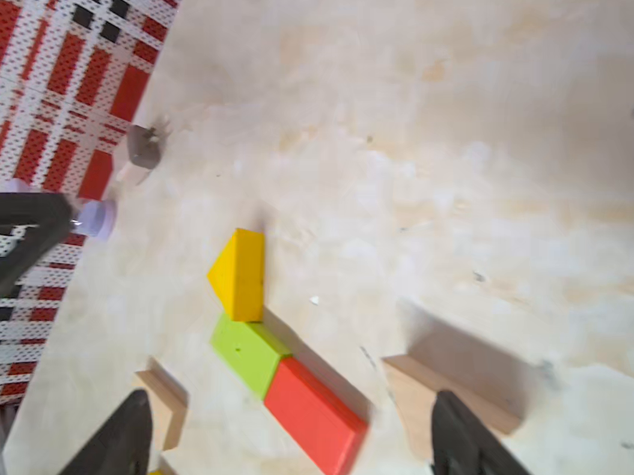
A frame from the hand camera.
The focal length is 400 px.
Which sideways direction should the gripper take to line up with the lilac hourglass at (101,216)?
(a) right
(b) left
(b)
In which vertical direction within the image would the gripper move toward the red-orange brick at (314,423)?
(a) up
(b) down
(b)
Can you tell if the red-orange brick at (314,423) is to the right of your hand?
(a) No
(b) Yes
(b)
To put the lilac hourglass at (101,216) at the red-orange brick at (314,423), which way in the frame must it move? Select up or down.
(a) down
(b) up
(a)
In comparison to the red-orange brick at (314,423), how is the lilac hourglass at (101,216) placed relative to the camera: farther or closer?
(a) farther
(b) closer
(a)
